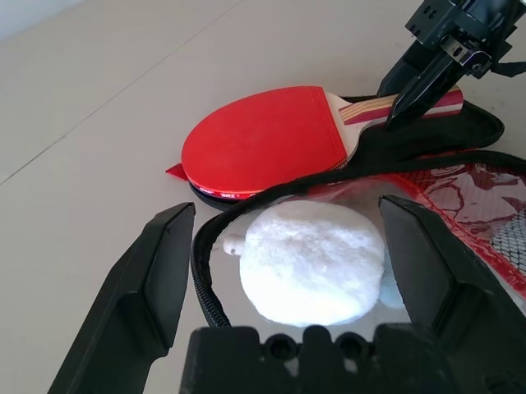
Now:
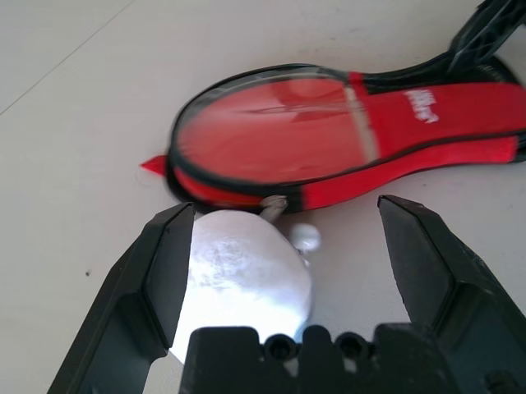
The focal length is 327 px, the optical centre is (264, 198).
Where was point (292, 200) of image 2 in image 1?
moved
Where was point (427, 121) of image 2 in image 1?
moved
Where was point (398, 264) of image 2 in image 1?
on the gripper
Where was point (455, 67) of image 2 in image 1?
moved
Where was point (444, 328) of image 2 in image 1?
on the gripper
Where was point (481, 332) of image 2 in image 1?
on the gripper
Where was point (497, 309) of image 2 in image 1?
on the gripper
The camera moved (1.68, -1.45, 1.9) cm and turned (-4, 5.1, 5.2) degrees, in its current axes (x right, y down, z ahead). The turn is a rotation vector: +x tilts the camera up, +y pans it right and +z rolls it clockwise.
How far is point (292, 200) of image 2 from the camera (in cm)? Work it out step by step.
In image 1: it moved, so can't triangulate
Estimated depth ≈ 22.4 cm
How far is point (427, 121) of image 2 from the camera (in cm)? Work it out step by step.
In image 1: it moved, so can't triangulate
Estimated depth ≈ 24.0 cm
